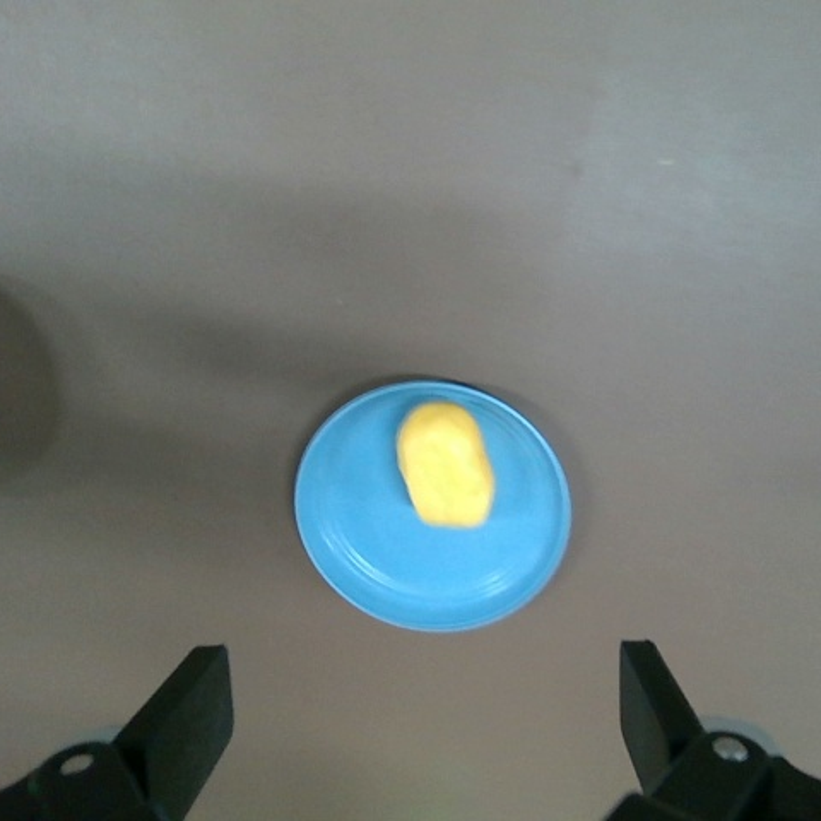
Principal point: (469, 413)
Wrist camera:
Input: Relative to the camera, where is the potato? Axes are x right, y down, z forward; units are inches.
Output: (-0.7, 1.3, 16.9)
